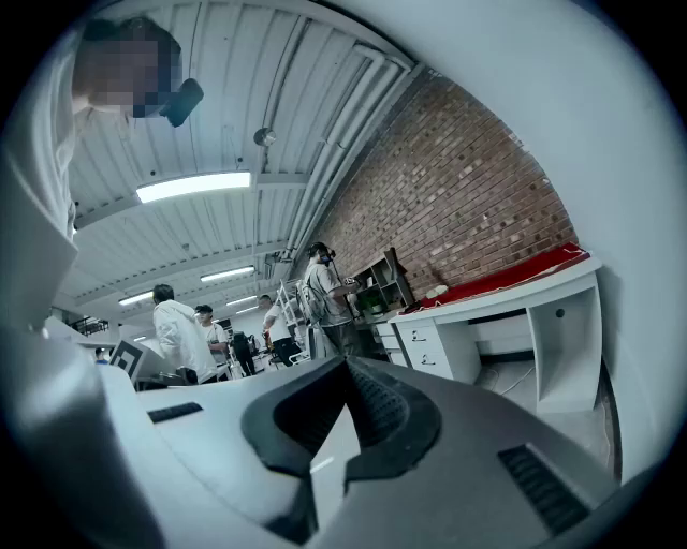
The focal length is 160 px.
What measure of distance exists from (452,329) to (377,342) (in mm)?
1293

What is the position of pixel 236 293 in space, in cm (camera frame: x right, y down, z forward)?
(-312.4, 49.3, 413.2)

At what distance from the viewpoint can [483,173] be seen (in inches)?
32.41

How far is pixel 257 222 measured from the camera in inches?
105.59

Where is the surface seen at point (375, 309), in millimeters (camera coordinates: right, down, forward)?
(356, 408, 1944)

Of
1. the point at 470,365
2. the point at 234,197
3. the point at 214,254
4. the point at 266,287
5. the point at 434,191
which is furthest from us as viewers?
the point at 266,287

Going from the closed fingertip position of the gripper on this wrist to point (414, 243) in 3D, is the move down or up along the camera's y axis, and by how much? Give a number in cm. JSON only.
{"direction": "up", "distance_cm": 35.9}

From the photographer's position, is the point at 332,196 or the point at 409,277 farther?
the point at 332,196

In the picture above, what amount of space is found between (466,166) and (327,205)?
6.595 ft

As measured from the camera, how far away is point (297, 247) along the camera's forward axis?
343.4 centimetres

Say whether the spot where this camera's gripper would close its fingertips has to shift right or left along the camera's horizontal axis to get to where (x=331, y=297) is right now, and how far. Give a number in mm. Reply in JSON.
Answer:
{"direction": "left", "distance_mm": 122}

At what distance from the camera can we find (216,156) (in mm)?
1256

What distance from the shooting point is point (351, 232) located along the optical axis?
2.187 metres

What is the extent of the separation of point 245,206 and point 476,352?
3.371 metres

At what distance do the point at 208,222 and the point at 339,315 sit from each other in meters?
2.582

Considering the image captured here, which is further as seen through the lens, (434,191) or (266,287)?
(266,287)

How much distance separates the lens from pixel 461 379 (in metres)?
0.854

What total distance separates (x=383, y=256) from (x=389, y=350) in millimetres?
953

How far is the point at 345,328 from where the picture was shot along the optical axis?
4.779ft

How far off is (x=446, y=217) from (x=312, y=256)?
1.332 meters

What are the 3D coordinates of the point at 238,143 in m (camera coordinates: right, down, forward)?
(-1.152, -1.434, 1.267)

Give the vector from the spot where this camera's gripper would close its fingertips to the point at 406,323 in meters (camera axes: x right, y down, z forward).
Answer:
(0.429, 0.278, 0.969)

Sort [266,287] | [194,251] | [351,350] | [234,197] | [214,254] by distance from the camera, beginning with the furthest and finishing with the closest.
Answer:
[266,287]
[214,254]
[194,251]
[234,197]
[351,350]

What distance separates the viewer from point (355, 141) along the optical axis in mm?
1478

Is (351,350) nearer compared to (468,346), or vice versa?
(468,346)

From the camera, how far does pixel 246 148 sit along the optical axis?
1.362 meters

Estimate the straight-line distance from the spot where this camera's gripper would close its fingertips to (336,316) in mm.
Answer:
1386
